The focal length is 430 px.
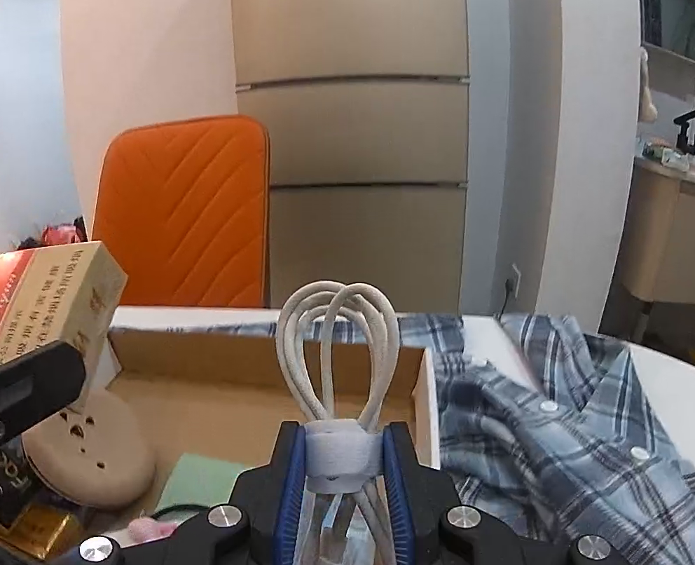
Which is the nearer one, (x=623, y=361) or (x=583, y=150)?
(x=623, y=361)

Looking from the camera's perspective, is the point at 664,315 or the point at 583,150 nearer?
the point at 583,150

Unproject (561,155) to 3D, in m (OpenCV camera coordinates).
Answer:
(0.536, -0.331, 0.960)

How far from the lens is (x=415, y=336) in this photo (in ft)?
1.173

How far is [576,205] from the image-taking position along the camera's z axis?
1.007 metres

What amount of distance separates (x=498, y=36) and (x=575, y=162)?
599 millimetres

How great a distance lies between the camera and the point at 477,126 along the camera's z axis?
54.38 inches

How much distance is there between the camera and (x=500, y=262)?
1.504 meters

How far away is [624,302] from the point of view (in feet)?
4.888

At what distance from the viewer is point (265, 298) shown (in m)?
0.551

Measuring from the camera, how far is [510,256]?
4.524ft

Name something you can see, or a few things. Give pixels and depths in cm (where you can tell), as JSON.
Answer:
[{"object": "cardboard box", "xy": [205, 369], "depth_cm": 28.6}, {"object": "plaid shirt", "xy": [569, 410], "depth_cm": 24.9}, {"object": "coiled white cable", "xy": [338, 342]}, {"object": "white table", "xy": [661, 383], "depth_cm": 27.8}]

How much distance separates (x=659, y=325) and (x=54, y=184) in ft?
12.733

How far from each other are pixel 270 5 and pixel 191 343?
84.0 centimetres

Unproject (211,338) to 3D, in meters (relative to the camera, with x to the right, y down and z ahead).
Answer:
(-0.092, 0.037, 0.279)

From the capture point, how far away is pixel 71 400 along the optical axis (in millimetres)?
103

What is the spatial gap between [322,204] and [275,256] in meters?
0.181

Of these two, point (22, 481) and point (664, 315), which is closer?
point (22, 481)
